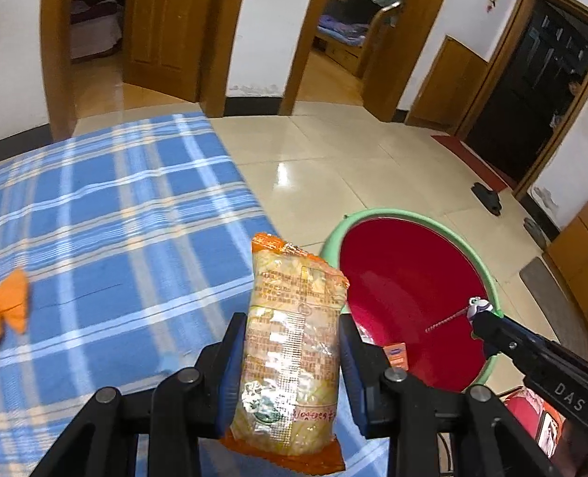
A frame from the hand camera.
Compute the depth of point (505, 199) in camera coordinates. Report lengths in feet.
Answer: 6.1
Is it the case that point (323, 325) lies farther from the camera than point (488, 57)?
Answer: No.
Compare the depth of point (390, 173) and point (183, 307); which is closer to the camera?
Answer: point (183, 307)
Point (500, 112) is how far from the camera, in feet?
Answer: 6.7
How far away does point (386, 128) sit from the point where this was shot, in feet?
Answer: 6.5
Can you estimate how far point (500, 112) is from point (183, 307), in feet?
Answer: 10.1
